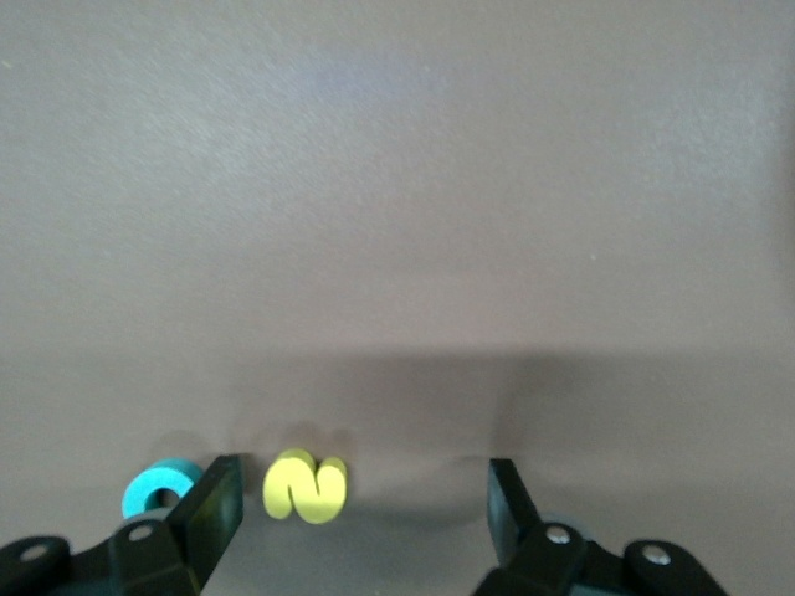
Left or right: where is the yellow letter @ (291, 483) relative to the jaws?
Left
